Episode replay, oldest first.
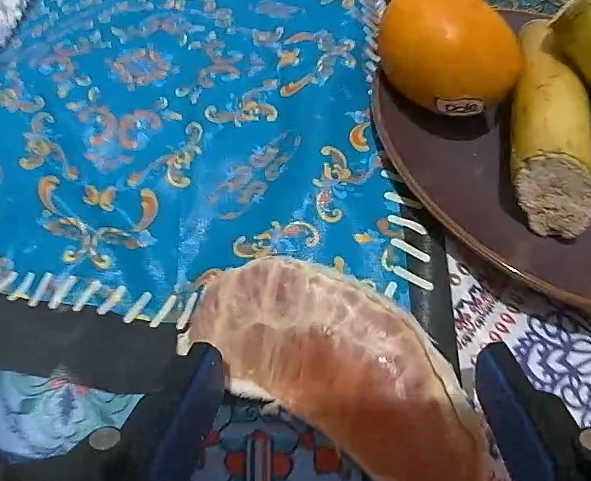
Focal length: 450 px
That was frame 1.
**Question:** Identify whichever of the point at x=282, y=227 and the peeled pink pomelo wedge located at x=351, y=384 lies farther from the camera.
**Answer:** the point at x=282, y=227

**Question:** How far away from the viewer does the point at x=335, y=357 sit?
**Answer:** 12.3 centimetres

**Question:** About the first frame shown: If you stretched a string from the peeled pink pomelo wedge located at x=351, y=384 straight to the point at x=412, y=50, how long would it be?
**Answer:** 12.2 centimetres

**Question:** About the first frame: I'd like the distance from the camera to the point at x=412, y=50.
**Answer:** 15.6 centimetres

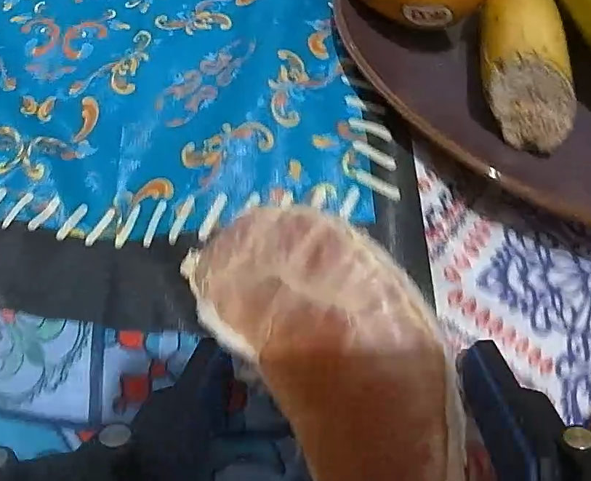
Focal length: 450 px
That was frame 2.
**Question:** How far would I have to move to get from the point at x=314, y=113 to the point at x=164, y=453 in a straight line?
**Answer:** 10.9 centimetres

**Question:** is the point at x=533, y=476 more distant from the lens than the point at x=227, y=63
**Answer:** no

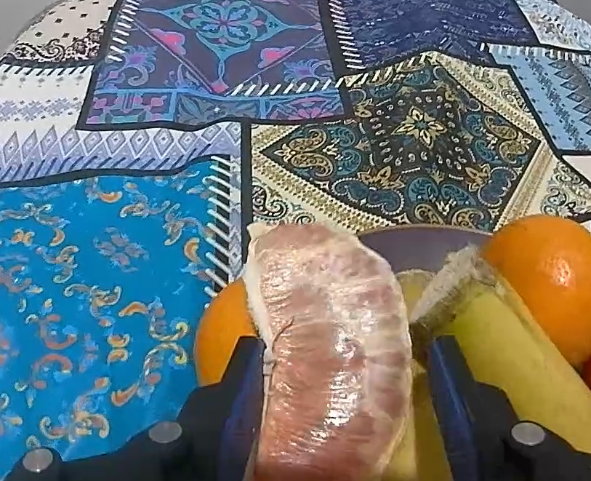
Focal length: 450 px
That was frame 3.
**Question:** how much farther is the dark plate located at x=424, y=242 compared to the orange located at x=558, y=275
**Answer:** 6.9 centimetres

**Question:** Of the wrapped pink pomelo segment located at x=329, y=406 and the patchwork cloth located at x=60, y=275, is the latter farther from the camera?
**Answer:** yes

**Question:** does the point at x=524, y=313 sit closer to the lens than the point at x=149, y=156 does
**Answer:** yes

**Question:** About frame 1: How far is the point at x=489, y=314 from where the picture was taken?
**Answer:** 14.0 centimetres

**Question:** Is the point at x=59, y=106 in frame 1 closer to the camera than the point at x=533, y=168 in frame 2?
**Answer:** no

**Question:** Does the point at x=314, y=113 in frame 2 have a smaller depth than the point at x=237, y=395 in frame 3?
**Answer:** no

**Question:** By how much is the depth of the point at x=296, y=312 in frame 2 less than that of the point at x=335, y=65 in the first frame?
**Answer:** 8.9 centimetres

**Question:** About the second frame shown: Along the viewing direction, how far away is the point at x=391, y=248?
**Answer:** 12.9 centimetres

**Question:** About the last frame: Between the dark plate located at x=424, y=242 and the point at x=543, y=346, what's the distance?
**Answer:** 9.5 centimetres

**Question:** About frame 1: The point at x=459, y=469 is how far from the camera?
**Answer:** 11.0 centimetres

